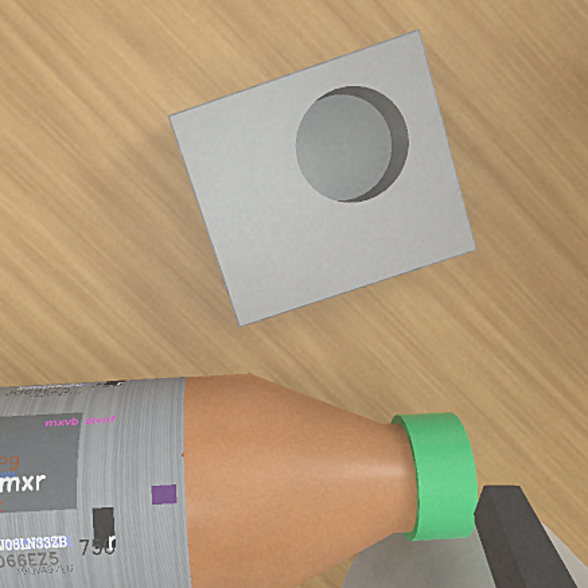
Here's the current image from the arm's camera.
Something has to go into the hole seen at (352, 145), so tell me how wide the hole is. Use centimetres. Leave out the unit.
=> 2.6
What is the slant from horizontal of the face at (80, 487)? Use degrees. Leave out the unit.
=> 26
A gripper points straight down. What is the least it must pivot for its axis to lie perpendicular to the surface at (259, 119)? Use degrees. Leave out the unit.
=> 0
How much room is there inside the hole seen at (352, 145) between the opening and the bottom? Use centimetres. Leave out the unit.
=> 1.7
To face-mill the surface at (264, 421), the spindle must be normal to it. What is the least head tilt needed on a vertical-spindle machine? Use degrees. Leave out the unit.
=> 57
